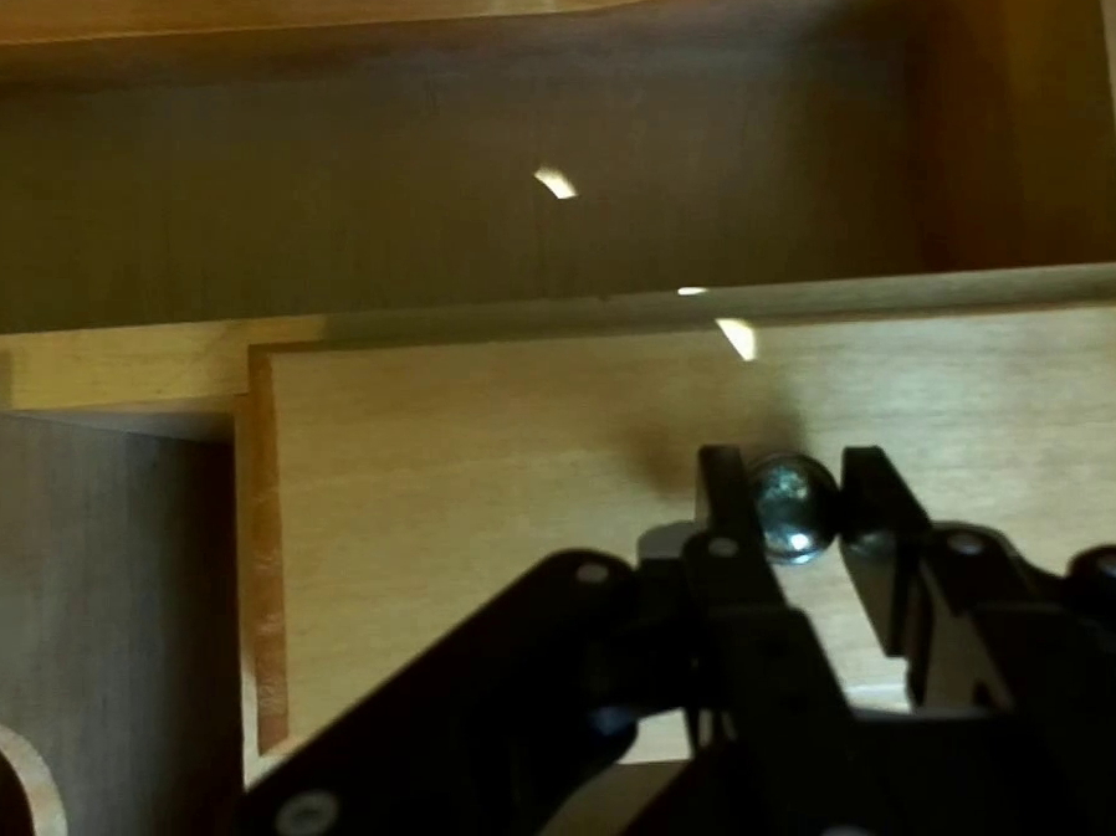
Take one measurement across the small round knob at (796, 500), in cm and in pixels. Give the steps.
True size ≈ 2.1 cm
Opposite edges: (793, 453), (802, 562)
Size in the image = √((802 - 793)² + (562 - 453)²) = 109 px
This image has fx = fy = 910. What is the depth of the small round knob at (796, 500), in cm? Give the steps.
Distance from the camera = focal length · true size / size in the image = 910 · 2.1 / 109 = 17.5 cm
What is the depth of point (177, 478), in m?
0.289
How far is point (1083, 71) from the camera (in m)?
0.232
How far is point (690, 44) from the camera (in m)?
0.367
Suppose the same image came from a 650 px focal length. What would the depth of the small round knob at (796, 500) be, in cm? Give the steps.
Distance from the camera = focal length · true size / size in the image = 650 · 2.1 / 109 = 12.5 cm
